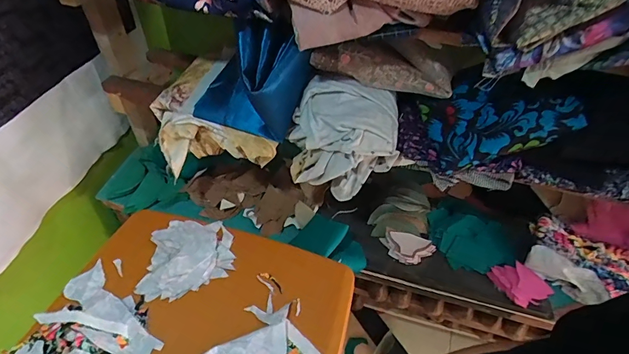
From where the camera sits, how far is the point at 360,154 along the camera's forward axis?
659mm

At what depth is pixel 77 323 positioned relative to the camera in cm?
61.8

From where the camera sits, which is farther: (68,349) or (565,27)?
(68,349)

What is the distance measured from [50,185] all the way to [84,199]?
141mm

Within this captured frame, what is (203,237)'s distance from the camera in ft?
2.441

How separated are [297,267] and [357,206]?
26.4 centimetres

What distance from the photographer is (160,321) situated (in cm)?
64.7

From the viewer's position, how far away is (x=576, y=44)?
0.492 m

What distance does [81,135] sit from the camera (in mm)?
948

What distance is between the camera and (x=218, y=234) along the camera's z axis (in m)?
0.770

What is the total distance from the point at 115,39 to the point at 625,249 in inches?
48.44

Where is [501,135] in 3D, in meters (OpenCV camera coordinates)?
(0.298, -0.067, 0.624)

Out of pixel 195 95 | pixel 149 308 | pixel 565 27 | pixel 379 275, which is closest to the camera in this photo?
pixel 565 27

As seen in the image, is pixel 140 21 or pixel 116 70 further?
pixel 140 21

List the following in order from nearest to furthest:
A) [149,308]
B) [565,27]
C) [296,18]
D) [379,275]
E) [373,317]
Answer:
[565,27] < [296,18] < [149,308] < [379,275] < [373,317]

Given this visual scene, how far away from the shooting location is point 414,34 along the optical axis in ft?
1.933

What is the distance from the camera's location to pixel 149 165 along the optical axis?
3.334ft

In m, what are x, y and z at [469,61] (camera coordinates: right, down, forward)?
(0.295, -0.220, 0.745)

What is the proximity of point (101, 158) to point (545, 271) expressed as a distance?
3.595 feet

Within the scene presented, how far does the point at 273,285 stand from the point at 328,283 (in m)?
0.102

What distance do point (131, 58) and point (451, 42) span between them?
0.731 m

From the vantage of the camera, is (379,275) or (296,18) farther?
(379,275)

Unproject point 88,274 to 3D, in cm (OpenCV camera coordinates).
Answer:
(-40.4, 17.4, 70.0)
